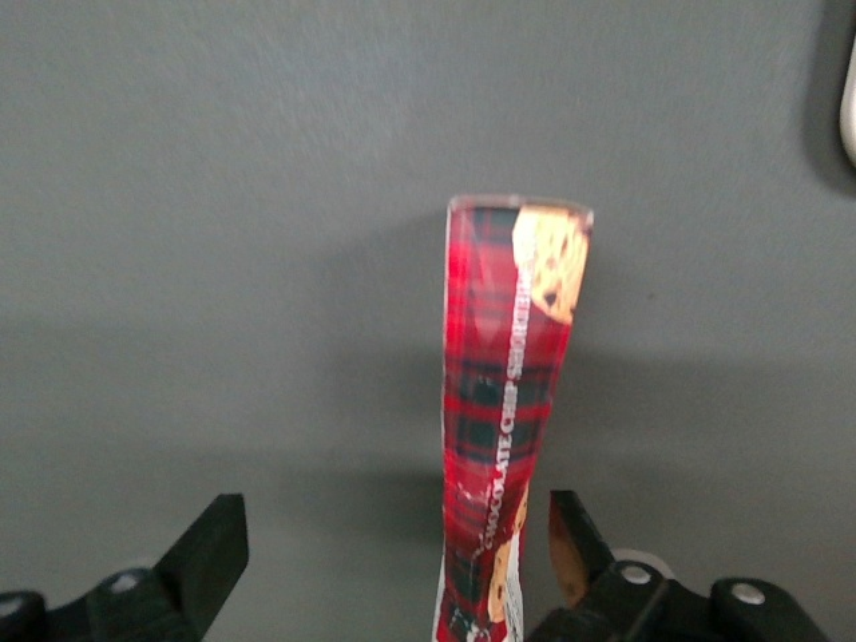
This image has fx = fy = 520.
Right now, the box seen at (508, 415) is 50 mm from the gripper tips.
